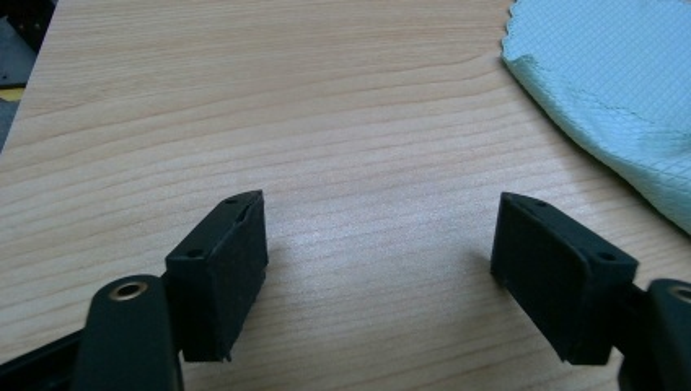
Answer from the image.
### Guess how far the surface at (46, 320) is from the lens.
~0.096m

### Judging by depth only, is the surface at (297, 377) nearer to the viewer than the surface at (277, 48)? Answer yes or no.
Yes

### Can you tell how far the surface at (437, 259) is from the camera?
~0.104m

### Tell me how far it is between the surface at (46, 320) and the surface at (163, 243).
~0.035m

### depth of the surface at (114, 233)
~0.108m

### The surface at (277, 48) from the surface at (114, 233), distance?
~0.096m

### How far does the surface at (416, 269) lie from the point of view of this shot?
~0.102m

